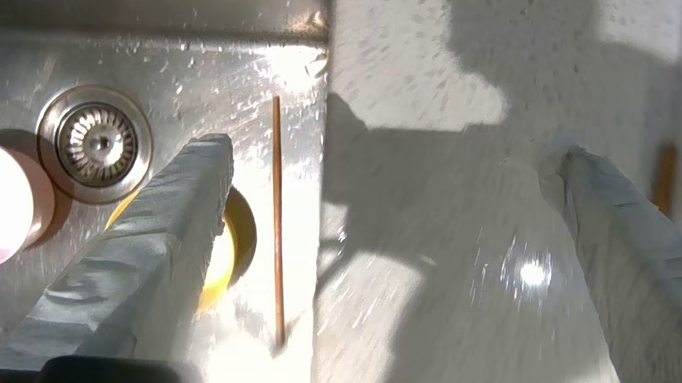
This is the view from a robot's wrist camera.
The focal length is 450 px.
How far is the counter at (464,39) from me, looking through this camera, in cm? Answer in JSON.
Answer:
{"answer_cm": 21.2}
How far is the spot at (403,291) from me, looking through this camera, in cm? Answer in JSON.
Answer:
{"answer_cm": 21.7}
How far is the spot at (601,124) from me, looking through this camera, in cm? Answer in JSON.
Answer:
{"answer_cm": 20.7}
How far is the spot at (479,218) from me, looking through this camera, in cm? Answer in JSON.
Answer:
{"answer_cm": 21.3}
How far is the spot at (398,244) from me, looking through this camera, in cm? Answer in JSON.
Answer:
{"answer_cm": 21.7}
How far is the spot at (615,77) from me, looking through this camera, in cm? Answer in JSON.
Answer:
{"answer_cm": 20.6}
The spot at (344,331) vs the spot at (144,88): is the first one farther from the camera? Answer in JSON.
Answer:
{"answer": false}
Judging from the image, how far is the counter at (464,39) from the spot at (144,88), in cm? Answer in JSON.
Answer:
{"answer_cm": 35.9}
